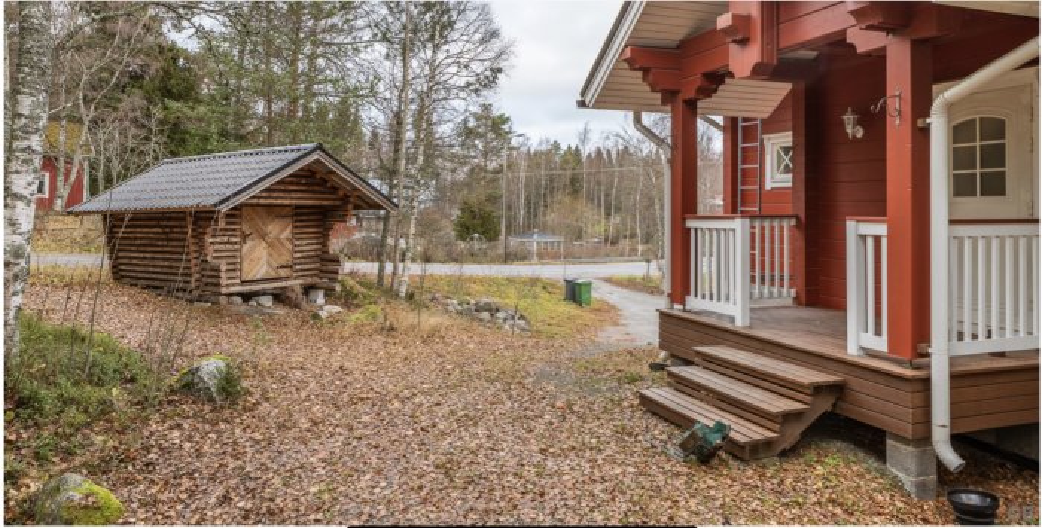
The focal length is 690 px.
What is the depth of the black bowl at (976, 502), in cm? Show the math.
Opposite edges: (946, 497), (999, 504)
Real size ≈ 29.5 cm
Apparent size = √((999 − 946)² + (504 − 497)²) = 53 px
Depth = focal length × real size / apparent size = 690 × 29.5 / 53 = 384.1 cm
